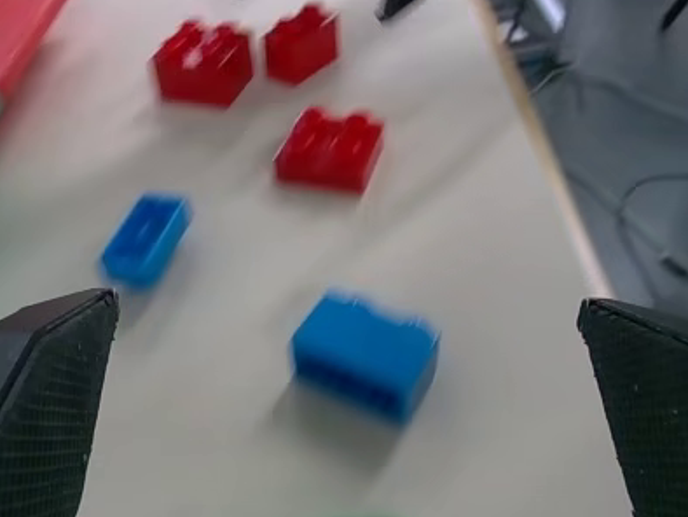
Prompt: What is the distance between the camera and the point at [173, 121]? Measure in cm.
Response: 26.9

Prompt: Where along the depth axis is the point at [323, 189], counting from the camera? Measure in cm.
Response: 23.0

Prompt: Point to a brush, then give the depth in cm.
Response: brush not found

